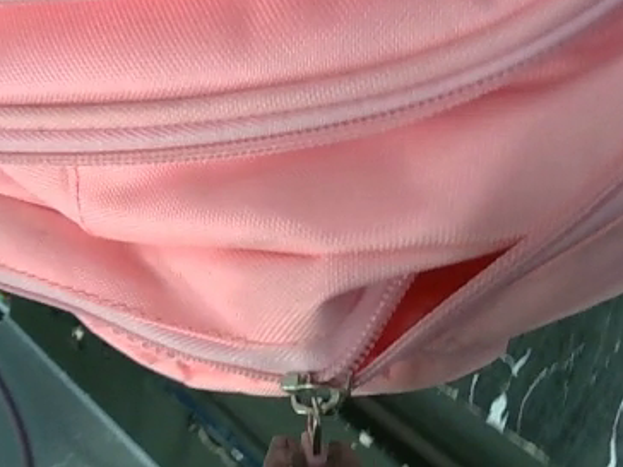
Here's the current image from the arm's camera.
<question>distance from camera to pixel [478, 189]? I need it in cm.</question>
<answer>approximately 11.9 cm</answer>
<question>Between pixel [560, 291] and pixel [240, 5], how far is it? I need it in cm.</question>
<answer>approximately 8.1 cm</answer>
<question>Please report the distance between the lens and pixel [560, 291]. I need it in cm.</question>
<answer>approximately 13.1 cm</answer>
<question>What's the straight distance from pixel [478, 189] over to pixel [120, 305]? I need it in cm.</question>
<answer>approximately 8.0 cm</answer>
<question>does pixel [240, 5] exceed 6 cm in distance from the camera
(Y/N)</question>
<answer>Y</answer>
<question>Estimate, in the real 3D scene, the distance from pixel [413, 48] to pixel [64, 23]. I need it in cm.</question>
<answer>approximately 6.7 cm</answer>
<question>distance camera pixel [457, 69]
I need it in cm.</question>
<answer>approximately 11.2 cm</answer>
<question>Has pixel [413, 48] got more than 6.2 cm of space between it and the camera? (Y/N)</question>
<answer>Y</answer>
